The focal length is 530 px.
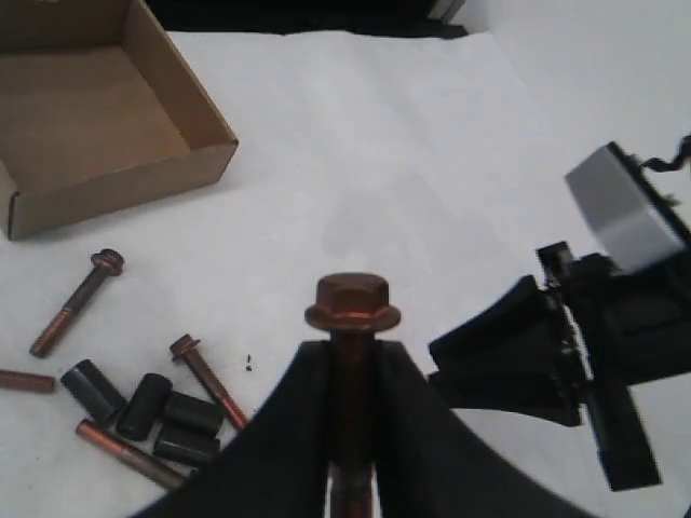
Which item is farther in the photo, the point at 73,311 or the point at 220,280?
the point at 220,280

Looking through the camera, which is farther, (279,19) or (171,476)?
(279,19)

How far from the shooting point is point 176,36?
1.576 ft

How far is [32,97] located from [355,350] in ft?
1.21

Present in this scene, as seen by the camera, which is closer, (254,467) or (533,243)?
(254,467)

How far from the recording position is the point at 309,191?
1.510 ft

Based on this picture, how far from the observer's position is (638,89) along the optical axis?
660 mm

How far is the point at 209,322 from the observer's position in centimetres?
35.4

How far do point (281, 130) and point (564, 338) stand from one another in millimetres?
313

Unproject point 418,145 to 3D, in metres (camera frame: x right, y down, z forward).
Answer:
(0.078, -0.098, 0.575)

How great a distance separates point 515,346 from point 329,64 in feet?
1.31

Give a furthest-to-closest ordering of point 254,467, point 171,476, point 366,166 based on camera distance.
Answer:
point 366,166, point 171,476, point 254,467

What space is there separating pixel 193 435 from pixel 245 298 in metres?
0.10

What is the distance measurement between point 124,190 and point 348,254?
0.18 meters

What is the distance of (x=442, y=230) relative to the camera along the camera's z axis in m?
0.52

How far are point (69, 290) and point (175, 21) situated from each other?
29.1 centimetres

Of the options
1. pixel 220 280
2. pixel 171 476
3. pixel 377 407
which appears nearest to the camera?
pixel 377 407

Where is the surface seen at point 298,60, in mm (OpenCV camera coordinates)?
(-49, -179, 547)

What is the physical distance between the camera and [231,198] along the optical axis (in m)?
0.42

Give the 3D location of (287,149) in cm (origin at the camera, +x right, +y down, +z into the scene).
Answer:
(-5.2, -7.7, 47.4)

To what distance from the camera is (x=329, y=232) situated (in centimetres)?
44.7

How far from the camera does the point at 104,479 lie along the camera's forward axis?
28.1cm

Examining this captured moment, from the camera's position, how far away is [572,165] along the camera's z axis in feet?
2.39
